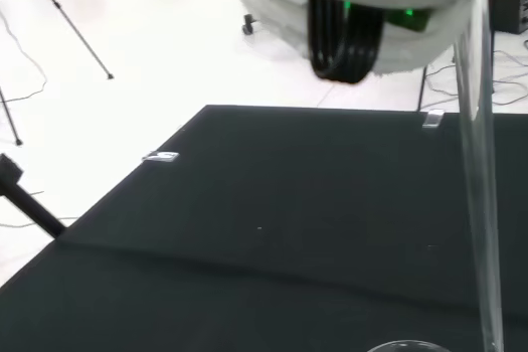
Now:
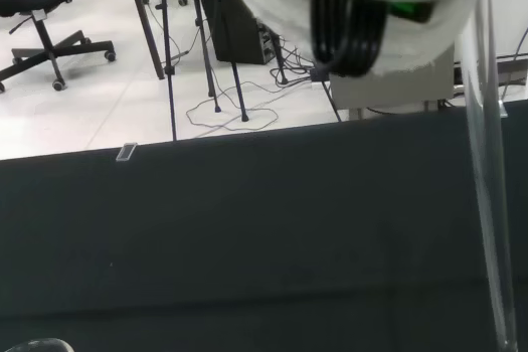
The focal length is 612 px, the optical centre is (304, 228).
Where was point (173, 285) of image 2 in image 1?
[509, 289]
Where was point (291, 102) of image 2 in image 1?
out of view
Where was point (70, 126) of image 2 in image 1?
[310, 75]
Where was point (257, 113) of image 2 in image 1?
[505, 86]
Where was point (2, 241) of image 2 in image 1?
[307, 196]
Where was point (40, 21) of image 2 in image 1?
out of view
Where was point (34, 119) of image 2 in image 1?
[277, 64]
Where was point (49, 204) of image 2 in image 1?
[353, 164]
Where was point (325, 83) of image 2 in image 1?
out of view
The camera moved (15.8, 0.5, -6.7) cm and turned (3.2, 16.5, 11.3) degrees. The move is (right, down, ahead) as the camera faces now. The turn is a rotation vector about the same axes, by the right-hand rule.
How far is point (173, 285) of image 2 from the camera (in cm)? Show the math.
In image 1: (509, 289)
Lens distortion: small
Without the rotation = (509, 289) rotated by (-3.2, -16.5, -11.3) degrees = (338, 297)
Disparity in x = 338 - 173 = 165 px
Pixels from centre = 338 - 304 = 34 px
Depth = (focal length * move right - pixels from centre * move ahead) / disparity = (612 * 15.8 - 34 * (-6.7)) / 165 = (9669.6 - (-227.8)) / 165 = 9897.4 / 165 = 60.0 cm
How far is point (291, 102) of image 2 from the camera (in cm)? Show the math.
In image 1: out of view, so can't triangulate
Depth by eye ~ 270.9 cm
